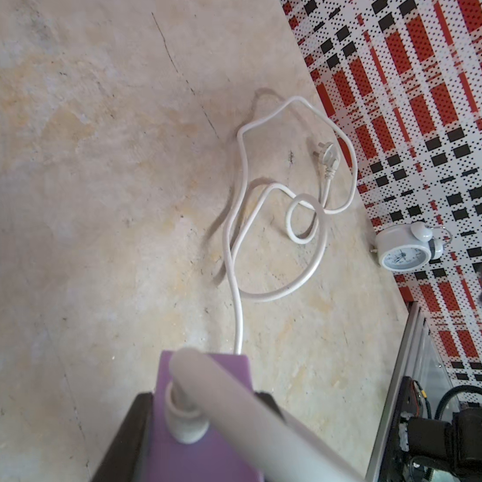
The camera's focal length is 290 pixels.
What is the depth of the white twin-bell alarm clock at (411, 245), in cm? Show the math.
Actual size ≈ 8.8 cm
Endpoints: (409, 223), (415, 269)
Size in pixels = √((415 - 409)² + (269 - 223)²) = 46 px
Distance = focal length × actual size / size in pixels = 290 × 8.8 / 46 = 55.5 cm
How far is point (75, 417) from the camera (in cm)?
19.5
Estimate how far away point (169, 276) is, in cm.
26.7
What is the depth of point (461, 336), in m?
0.662
